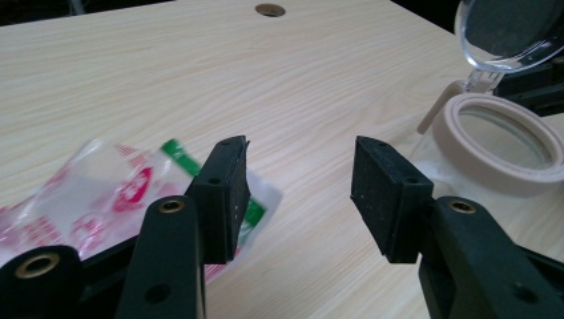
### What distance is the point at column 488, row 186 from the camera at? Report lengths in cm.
It's 17 centimetres away.

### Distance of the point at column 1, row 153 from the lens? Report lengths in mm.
Maybe 235 millimetres.

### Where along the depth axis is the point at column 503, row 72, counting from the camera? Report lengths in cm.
It's roughly 20 centimetres from the lens.

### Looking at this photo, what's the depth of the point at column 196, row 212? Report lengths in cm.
It's 7 centimetres away.

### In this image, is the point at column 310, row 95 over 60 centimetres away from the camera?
No.

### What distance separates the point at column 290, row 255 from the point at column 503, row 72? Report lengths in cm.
I'd say 20 centimetres.

